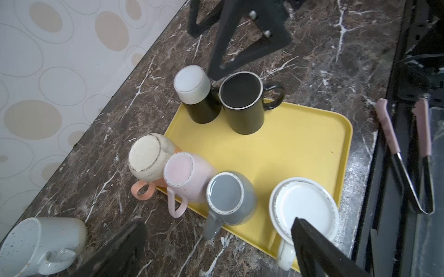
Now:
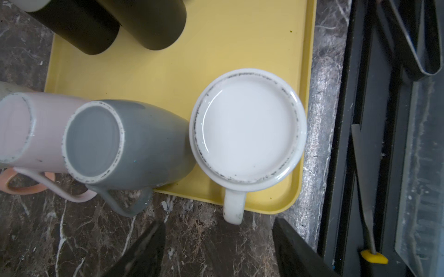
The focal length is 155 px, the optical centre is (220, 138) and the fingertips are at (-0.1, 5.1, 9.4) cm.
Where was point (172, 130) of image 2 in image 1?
[254, 195]
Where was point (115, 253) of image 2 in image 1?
[176, 265]
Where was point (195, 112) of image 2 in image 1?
[275, 192]
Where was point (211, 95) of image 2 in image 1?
[287, 187]
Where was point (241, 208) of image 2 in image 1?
[293, 259]
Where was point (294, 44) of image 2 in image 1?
[333, 161]
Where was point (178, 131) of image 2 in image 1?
[255, 195]
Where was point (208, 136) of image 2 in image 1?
[284, 210]
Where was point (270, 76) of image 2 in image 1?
[321, 188]
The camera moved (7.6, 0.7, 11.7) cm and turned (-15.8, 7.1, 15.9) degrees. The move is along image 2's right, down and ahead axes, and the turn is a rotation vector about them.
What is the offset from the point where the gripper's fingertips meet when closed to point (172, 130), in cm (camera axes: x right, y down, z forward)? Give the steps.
In image 1: (254, 195)
Lens distortion: small
With the camera's turn undone = (254, 195) rotated by (15.8, -7.1, -15.9) degrees = (241, 142)
Parallax in x = 241 - 172 = 69 px
Pixels from centre = 241 - 220 = 21 px
Depth = (focal length × move right - pixels from centre × move ahead) / parallax = (155 × 7.6 - 21 × 11.7) / 69 = (1178 - 245.7) / 69 = 932.3 / 69 = 13.5 cm
Right of the camera = (x - centre x) × depth / focal length = (172 - 220) × 13.5 / 155 = -4.2 cm
Down from the camera = (y - centre y) × depth / focal length = (130 - 138) × 13.5 / 155 = -0.7 cm
Offset = (right, down, depth) - fingertips = (-4.2, -0.7, 13.5) - (-0.1, 5.1, 9.4) = (-4.1, -5.8, 4.1) cm
Between the fingers? no
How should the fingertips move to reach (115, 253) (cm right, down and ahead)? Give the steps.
In image 1: (176, 265)
Lens distortion: small
With the camera's turn undone = (176, 265) rotated by (15.8, -7.1, -15.9) degrees = (190, 216)
Parallax in x = 190 - 115 = 75 px
Pixels from centre = 190 - 220 = -30 px
Depth = (focal length × move right - pixels from centre × move ahead) / parallax = (155 × 7.6 - (-30) × 11.7) / 75 = (1178 - (-351)) / 75 = 1529 / 75 = 20.4 cm
Right of the camera ≈ -13.8 cm
Down from the camera ≈ 14.2 cm
Offset = (right, down, depth) - fingertips = (-13.8, 14.2, 20.4) - (-0.1, 5.1, 9.4) = (-13.7, 9.1, 11.0) cm
Between the fingers? no
